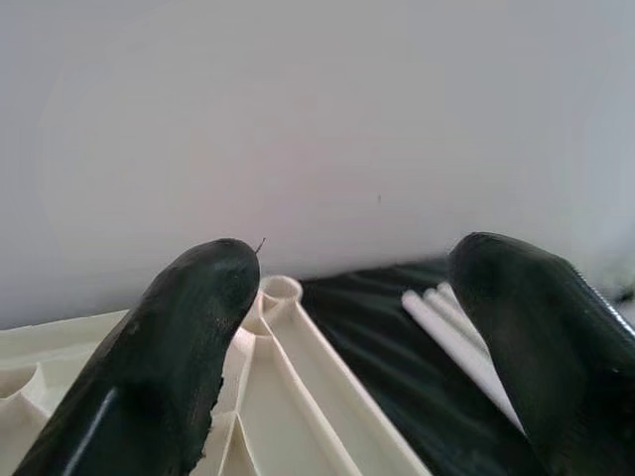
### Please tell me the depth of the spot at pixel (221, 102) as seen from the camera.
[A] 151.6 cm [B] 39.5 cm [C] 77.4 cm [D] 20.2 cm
B

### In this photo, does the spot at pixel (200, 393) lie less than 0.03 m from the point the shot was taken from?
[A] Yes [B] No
B

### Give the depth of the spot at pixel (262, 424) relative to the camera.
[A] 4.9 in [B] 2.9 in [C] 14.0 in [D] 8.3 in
C

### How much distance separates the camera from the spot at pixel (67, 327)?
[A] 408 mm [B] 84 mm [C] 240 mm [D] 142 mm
A

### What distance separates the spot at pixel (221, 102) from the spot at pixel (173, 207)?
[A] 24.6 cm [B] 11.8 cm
B

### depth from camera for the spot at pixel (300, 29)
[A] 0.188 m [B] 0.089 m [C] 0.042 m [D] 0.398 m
D

